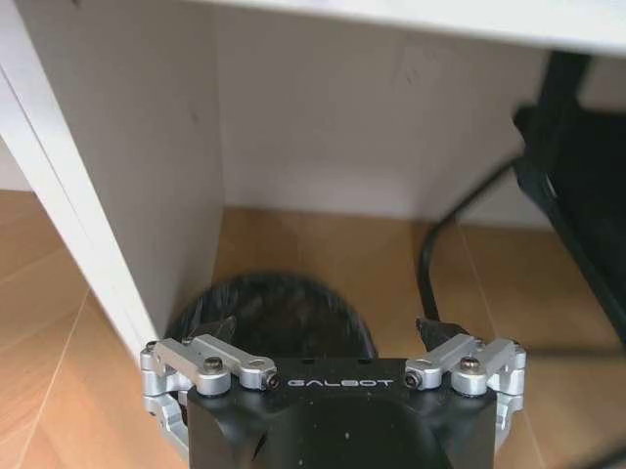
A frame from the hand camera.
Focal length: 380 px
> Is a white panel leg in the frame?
Yep.
